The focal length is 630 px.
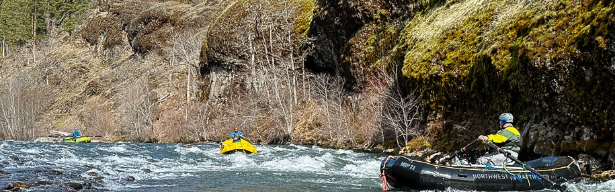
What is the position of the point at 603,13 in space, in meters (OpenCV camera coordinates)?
(7.38, -2.07, 15.29)

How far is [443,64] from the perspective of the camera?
23046 mm

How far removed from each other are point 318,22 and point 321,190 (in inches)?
1050

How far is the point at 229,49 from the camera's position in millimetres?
46126

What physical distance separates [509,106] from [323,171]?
20.4 ft

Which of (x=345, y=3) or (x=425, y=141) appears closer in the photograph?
(x=425, y=141)

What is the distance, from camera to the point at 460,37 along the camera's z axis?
23290mm

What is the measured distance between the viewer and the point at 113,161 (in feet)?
67.8

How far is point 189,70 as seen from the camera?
5161 cm

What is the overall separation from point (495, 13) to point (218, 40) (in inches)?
1116

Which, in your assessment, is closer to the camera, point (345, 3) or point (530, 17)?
point (530, 17)

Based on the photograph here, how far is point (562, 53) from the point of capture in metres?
16.3

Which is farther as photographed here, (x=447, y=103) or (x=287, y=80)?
(x=287, y=80)

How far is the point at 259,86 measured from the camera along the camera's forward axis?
43.7 metres

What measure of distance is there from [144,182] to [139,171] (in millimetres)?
2917

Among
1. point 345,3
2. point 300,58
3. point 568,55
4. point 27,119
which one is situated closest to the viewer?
point 568,55

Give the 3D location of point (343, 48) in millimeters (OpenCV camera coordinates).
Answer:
(2030, -2626, 34908)

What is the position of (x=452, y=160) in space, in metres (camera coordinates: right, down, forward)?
(3.29, 1.47, 14.06)

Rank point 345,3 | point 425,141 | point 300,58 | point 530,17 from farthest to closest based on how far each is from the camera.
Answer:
point 300,58, point 345,3, point 425,141, point 530,17

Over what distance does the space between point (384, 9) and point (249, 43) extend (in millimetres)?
14570

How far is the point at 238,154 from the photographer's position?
952 inches

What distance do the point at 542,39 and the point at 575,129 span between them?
2.73 meters

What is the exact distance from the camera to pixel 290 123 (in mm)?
36452
